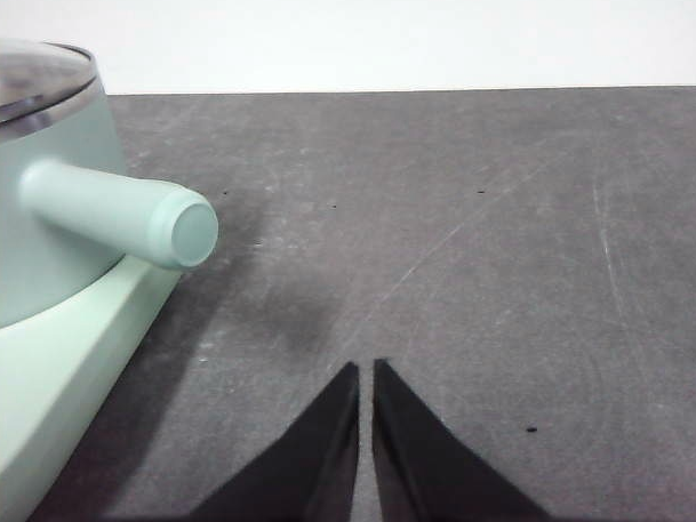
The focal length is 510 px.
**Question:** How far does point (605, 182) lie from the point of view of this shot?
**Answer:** 43.9 cm.

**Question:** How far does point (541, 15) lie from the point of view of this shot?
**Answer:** 61.1 cm.

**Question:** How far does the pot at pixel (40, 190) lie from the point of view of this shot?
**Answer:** 21.7 cm.

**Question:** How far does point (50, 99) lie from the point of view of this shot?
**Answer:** 22.4 cm.

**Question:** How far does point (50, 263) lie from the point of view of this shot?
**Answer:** 23.8 cm.

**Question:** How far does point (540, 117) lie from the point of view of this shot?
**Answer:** 57.5 cm.

